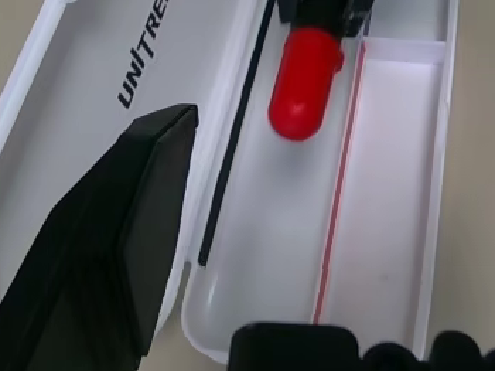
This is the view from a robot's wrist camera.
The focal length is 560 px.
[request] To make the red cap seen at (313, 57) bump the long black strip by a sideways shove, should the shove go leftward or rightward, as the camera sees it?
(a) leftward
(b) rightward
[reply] (a)
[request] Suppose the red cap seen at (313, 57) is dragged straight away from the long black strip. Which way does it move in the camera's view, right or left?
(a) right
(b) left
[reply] (a)
